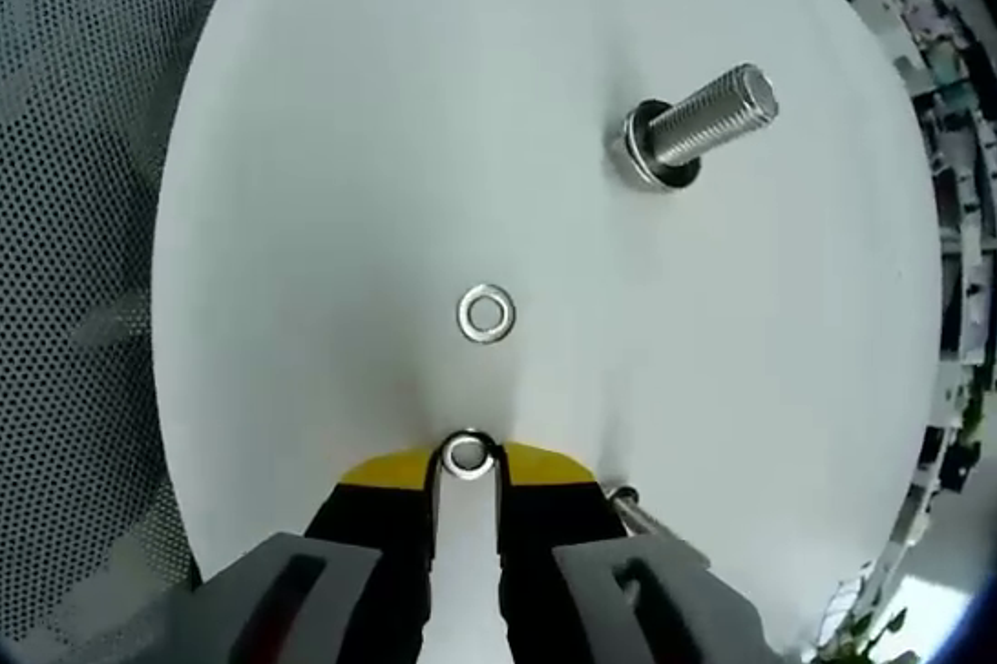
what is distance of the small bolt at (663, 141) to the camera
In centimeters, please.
~11.5cm

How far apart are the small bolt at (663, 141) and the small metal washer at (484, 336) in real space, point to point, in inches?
~3.7in

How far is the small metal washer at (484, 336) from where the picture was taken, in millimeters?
~126mm

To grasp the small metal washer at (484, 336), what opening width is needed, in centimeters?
~1.9cm

